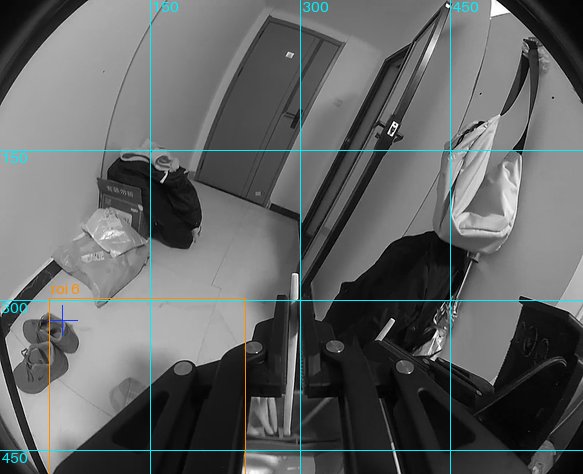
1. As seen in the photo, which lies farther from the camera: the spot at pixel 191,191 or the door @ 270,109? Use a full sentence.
Measured from the camera, the farther of the spot at pixel 191,191 and the door @ 270,109 is the door @ 270,109.
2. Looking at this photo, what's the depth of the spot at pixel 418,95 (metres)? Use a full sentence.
Along the camera's viewing axis, the spot at pixel 418,95 is 0.71 m out.
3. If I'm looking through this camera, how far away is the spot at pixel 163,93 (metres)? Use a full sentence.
The spot at pixel 163,93 appears at a camera distance of 0.94 m.
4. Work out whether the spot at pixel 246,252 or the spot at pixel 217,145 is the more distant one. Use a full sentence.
Of the spot at pixel 246,252 and the spot at pixel 217,145, the one with the larger depth is the spot at pixel 217,145.
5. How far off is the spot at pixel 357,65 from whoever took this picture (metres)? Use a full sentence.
The z-distance from the camera to the spot at pixel 357,65 is 1.63 m.
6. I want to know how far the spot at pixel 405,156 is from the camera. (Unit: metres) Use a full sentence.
The distance between the lens and the spot at pixel 405,156 is 0.76 m.
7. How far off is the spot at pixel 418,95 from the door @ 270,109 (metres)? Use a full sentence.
The straight-line distance between the door @ 270,109 and the spot at pixel 418,95 is 1.57 m.
